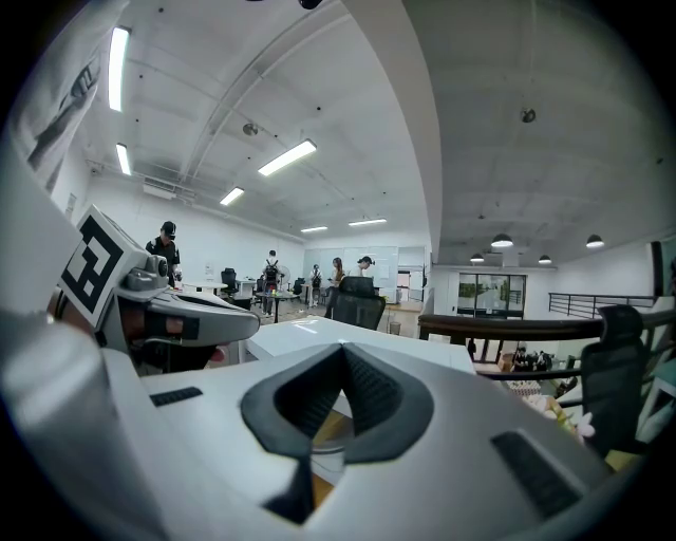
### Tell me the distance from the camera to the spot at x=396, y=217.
5.06m

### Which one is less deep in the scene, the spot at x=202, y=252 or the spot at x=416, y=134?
the spot at x=416, y=134

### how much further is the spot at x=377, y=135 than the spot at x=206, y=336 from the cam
2.20m

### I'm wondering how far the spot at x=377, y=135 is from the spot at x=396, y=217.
3.08m

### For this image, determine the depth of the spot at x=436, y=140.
0.85m

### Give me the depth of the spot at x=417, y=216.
4.74m

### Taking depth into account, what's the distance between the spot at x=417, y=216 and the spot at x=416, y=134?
4.39m

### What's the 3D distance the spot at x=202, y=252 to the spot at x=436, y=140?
5.95m

